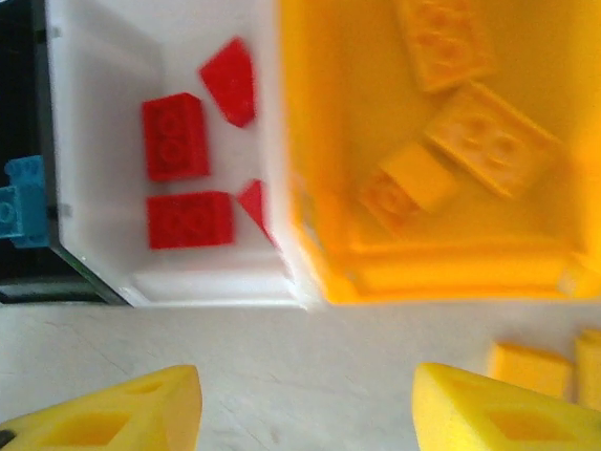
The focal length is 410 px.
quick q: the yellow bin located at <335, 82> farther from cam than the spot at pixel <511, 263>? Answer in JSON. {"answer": true}
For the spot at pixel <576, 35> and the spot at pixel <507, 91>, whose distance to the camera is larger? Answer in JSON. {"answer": "spot at pixel <507, 91>"}
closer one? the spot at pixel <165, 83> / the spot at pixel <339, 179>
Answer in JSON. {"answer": "spot at pixel <339, 179>"}
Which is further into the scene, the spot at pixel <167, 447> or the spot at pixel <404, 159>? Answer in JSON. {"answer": "spot at pixel <404, 159>"}
